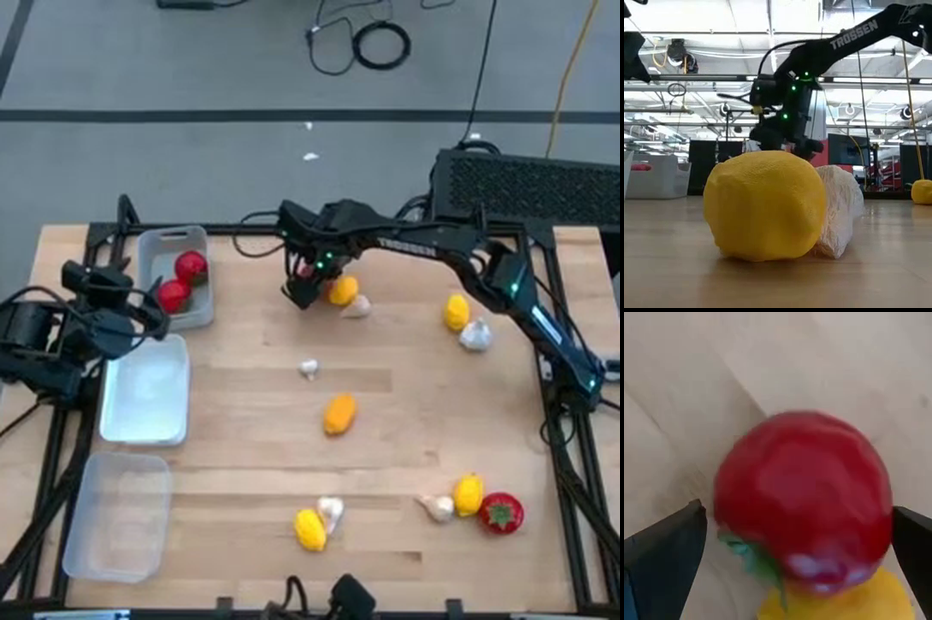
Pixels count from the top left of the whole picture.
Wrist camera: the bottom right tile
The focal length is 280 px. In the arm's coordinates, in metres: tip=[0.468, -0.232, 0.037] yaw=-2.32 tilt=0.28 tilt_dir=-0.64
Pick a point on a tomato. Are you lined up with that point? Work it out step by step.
Tomato: pixel (802, 500)
Where the gripper would land: (802, 514)
Gap right in the image ≈ -0.001 m
Gap up in the image ≈ 0.010 m
Image right, in the arm's axes = (cos(yaw), sin(yaw)) = (cos(-2.32), sin(-2.32)) = (-0.681, -0.732)
Image up, in the arm's axes = (-sin(yaw), cos(yaw)) = (0.732, -0.681)
Move = gap right * image right + gap up * image up = -0.001 * (-0.681, -0.732) + 0.010 * (0.732, -0.681) = (0.008, -0.006) m
Target = tip + move = (0.468, -0.232) + (0.008, -0.006) = (0.476, -0.238) m
Distance to move = sqrt(0.008^2 + (-0.006)^2) = 0.010 m
Lined up (within 0.02 m)? 0.010 < 0.02, so yes
